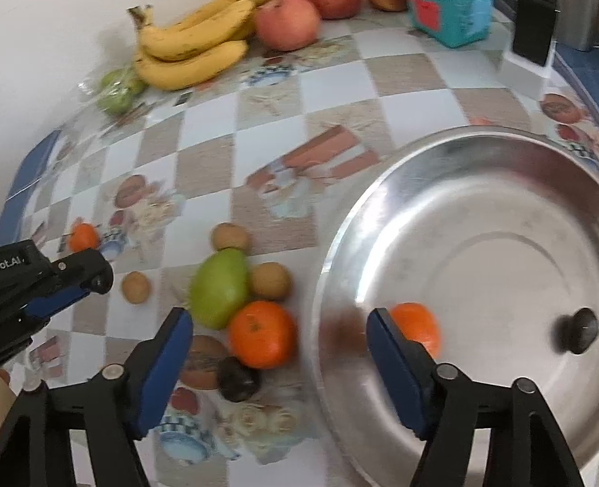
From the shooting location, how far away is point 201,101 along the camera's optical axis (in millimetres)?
295

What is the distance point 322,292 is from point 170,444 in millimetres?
165

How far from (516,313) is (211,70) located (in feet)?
1.226

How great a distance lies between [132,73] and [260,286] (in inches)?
14.54

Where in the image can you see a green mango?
(220,287)

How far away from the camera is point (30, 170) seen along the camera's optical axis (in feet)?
1.513

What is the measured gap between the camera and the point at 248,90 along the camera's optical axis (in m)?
0.278

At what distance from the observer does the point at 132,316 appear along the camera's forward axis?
223 millimetres

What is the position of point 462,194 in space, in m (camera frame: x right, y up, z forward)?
(0.109, 0.031, 0.176)

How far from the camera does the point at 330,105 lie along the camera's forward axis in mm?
239

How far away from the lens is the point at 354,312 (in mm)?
168

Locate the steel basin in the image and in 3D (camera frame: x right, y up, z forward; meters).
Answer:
(497, 153), at (0.132, 0.057, 0.159)

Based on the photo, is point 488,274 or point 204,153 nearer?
point 488,274

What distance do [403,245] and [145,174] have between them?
10.30 inches

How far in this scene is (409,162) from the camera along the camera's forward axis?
0.166m

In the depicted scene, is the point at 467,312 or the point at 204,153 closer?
the point at 467,312

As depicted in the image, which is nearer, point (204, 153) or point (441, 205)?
point (441, 205)

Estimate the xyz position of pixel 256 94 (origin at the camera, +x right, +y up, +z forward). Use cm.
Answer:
(-4.1, 14.9, 27.1)

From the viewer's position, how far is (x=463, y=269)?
16.4 cm
